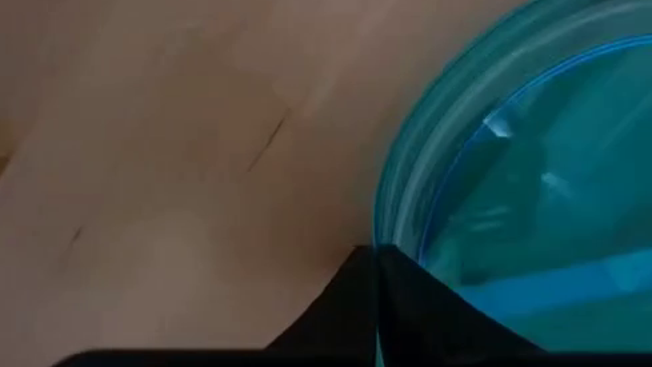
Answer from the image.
Q: Taking depth into account, what's the distance between the spot at pixel (620, 264) and the spot at pixel (191, 114)?
A) 0.394 meters
B) 0.184 meters
C) 0.269 meters
D) 0.126 meters
A: D)
Q: Check whether the distance from the camera to the spot at pixel (208, 64) is below 0.07 meters.
A) Yes
B) No
A: B)
Q: Is the spot at pixel (391, 19) more than 0.044 meters from where the picture was taken?
A) No
B) Yes
A: B)
